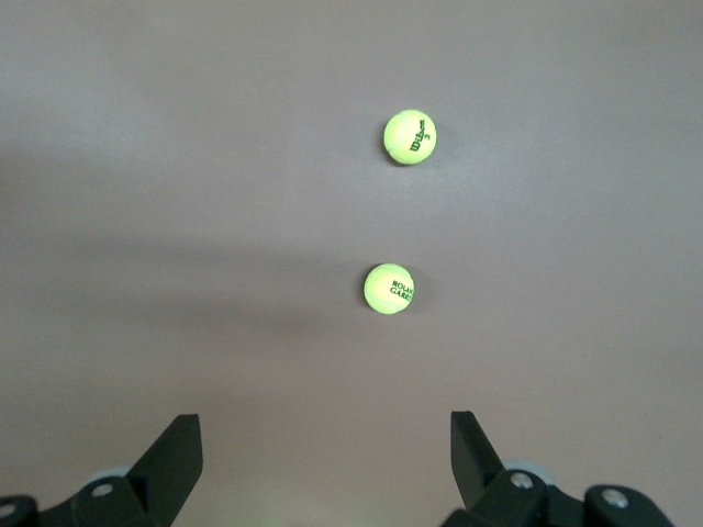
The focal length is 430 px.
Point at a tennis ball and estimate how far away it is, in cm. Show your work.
Position in the image: (409, 134)
Endpoints: (409, 110), (409, 164)
Size in pixels = 164 - 110 = 54 px
Real size ~ 6.6 cm
Distance = focal length * real size / size in pixels = 430 * 6.6 / 54 = 52.6 cm
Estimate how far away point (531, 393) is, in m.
0.642
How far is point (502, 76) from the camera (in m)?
0.570
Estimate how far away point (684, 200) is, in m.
0.592
